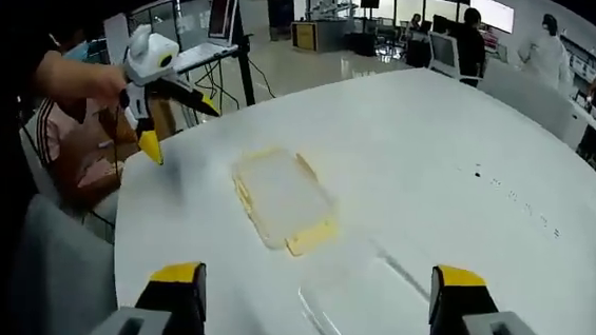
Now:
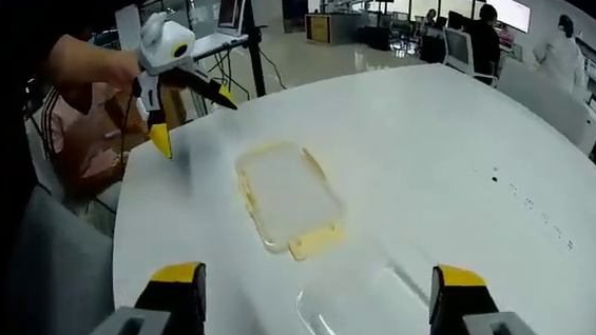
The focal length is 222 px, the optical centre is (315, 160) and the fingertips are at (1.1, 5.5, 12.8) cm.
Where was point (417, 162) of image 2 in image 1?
[404, 163]
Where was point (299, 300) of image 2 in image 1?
[299, 296]
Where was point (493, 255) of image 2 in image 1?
[481, 246]
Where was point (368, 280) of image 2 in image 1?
[362, 271]
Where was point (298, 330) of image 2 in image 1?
[300, 324]
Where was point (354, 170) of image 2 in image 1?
[345, 171]
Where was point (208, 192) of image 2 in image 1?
[204, 196]
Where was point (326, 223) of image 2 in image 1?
[320, 220]
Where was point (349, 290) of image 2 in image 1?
[345, 282]
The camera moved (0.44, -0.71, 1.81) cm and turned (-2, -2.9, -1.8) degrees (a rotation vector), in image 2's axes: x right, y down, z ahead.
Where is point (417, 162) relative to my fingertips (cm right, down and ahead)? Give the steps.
Match in image 1: (404, 163)
Lens distortion: small
Corrected for the turn = (404, 163) rotated by (2, 2.9, 1.8) degrees = (417, 158)
Shift in y = 158 − 162 = -4 px, too small to triangulate
Depth by eye ≈ 33.1 cm
Right of the camera ≈ 16.4 cm
Down from the camera ≈ 0.4 cm
From the fingertips = (right, down, depth) − fingertips = (16.4, 0.4, 33.1) − (1.1, 5.5, 12.8) = (15.3, -5.1, 20.3) cm
Is that point where the fingertips would close? no
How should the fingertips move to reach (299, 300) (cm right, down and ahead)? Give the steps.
Match in image 1: (299, 296)
Lens distortion: too large to triangulate
Depth by eye ≈ 18.5 cm
Right of the camera ≈ -1.6 cm
Down from the camera ≈ 13.7 cm
From the fingertips = (right, down, depth) − fingertips = (-1.6, 13.7, 18.5) − (1.1, 5.5, 12.8) = (-2.7, 8.2, 5.7) cm
Is that point where the fingertips would close? no
